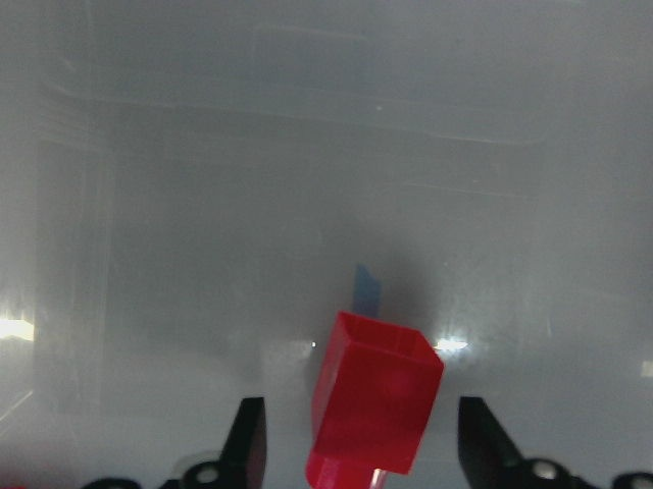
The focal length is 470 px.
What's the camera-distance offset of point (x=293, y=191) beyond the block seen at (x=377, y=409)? Looks like 2.2 cm.
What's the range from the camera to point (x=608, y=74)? 16.8 cm, roughly.
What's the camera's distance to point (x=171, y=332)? Looks like 16.8 cm.
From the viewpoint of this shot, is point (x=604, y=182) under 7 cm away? No.
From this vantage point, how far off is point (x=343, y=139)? Roughly 16.3 cm from the viewpoint.
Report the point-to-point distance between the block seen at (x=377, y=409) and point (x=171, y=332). Approximately 7.7 cm.
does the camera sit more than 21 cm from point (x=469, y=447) No.
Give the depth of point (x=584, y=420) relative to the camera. Maybe 18.8 cm.
